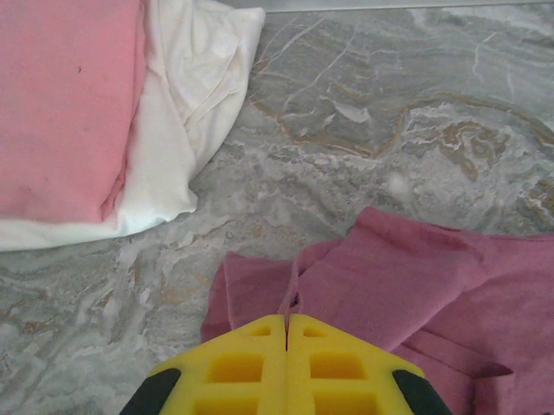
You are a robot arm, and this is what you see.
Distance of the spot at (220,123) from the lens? approximately 25.8 cm
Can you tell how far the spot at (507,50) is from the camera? approximately 28.3 cm
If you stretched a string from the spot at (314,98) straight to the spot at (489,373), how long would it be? approximately 23.1 cm
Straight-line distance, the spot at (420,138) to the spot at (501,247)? approximately 9.8 cm
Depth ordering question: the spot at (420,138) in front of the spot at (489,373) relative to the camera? no
